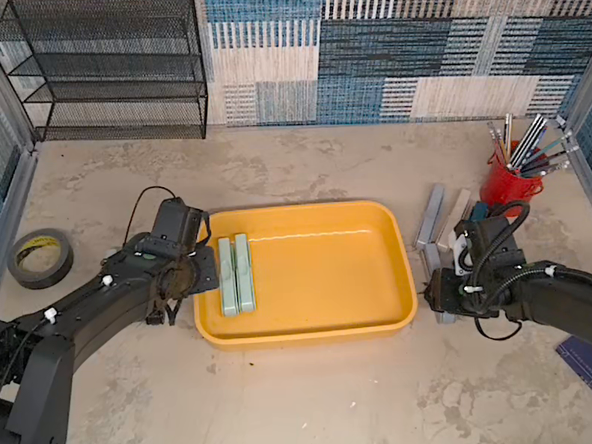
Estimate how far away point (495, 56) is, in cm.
114.8
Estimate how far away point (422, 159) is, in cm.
119.1
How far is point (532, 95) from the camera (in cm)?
122.1
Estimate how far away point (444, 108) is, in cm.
124.8
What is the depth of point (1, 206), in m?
1.167
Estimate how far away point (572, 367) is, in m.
0.893
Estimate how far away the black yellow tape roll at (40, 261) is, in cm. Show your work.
Edges: (7, 261), (72, 261)
Real size ≈ 11.5 cm
Size in pixels = 72 - 7 = 65 px
Focal length ≈ 570 px
Depth = focal length × real size / size in pixels = 570 × 11.5 / 65 = 100.8 cm
